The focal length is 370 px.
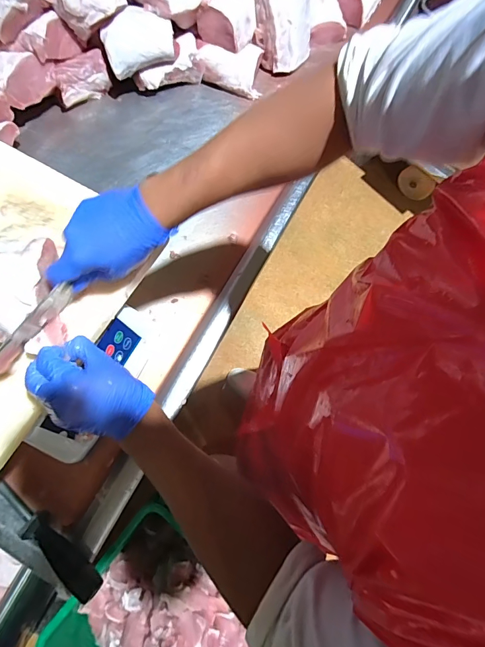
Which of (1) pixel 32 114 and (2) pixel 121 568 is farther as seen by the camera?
(2) pixel 121 568

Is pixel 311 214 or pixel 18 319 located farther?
pixel 311 214

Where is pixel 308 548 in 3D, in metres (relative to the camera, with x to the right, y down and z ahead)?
(0.057, 0.198, 0.345)

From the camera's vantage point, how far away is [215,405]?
1448 mm

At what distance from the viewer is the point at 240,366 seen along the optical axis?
1.487 metres

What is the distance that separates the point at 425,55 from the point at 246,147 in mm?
150

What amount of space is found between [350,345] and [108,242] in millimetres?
253

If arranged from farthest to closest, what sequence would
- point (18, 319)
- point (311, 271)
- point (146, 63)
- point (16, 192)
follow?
point (311, 271), point (146, 63), point (16, 192), point (18, 319)

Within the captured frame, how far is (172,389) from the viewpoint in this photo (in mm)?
565

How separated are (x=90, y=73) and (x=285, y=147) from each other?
625 mm

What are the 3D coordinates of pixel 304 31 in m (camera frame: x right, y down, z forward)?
(0.135, -0.649, 0.797)

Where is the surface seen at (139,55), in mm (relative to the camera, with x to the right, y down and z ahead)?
(-206, -536, 698)

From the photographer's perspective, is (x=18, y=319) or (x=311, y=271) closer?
(x=18, y=319)

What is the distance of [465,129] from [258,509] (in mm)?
356

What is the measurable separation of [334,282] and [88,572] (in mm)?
1390

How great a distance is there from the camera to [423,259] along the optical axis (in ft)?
0.750

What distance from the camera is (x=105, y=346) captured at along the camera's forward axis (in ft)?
1.660

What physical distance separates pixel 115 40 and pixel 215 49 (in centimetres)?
21.1

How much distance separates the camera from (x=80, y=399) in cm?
34.2

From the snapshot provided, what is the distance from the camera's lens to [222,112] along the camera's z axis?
30.84 inches

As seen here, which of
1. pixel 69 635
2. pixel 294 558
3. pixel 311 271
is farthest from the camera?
pixel 311 271

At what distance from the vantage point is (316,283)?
5.372 ft

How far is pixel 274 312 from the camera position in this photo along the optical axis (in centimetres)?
158.4
